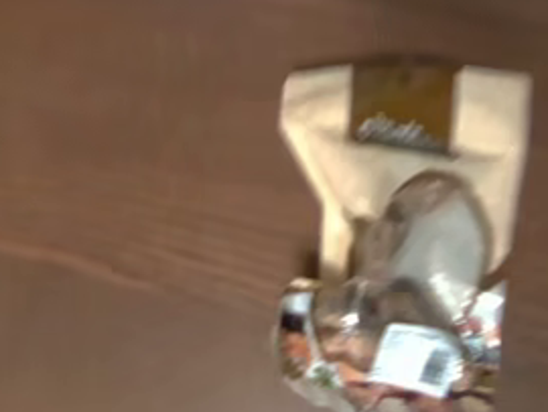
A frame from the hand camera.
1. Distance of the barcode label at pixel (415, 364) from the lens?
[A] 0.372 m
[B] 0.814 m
[A]
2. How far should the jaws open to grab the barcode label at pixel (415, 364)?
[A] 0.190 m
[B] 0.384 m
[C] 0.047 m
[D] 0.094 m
[C]
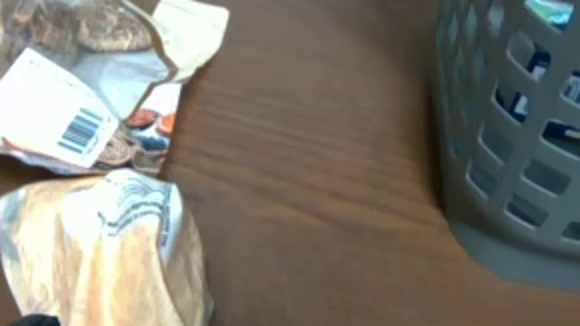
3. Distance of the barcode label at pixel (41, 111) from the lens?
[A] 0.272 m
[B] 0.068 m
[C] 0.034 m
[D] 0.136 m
[A]
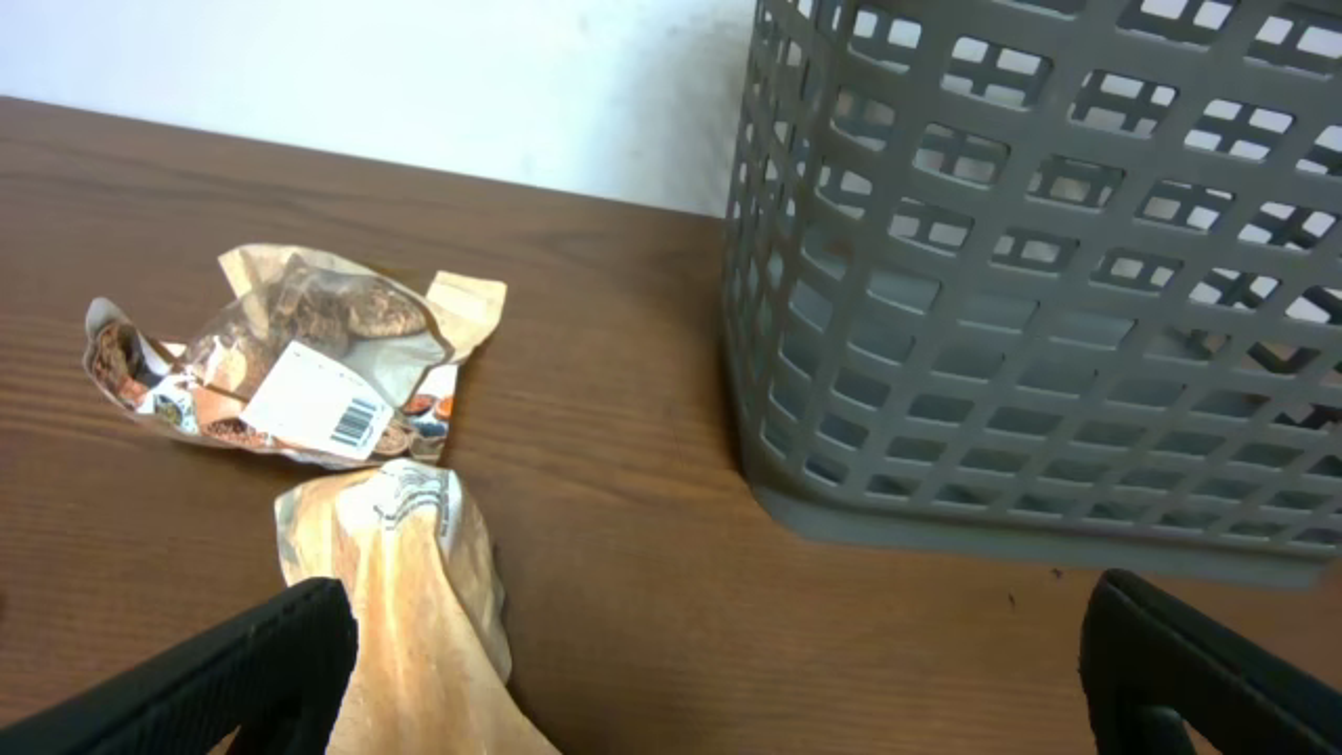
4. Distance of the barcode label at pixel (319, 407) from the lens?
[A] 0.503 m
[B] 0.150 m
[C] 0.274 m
[C]
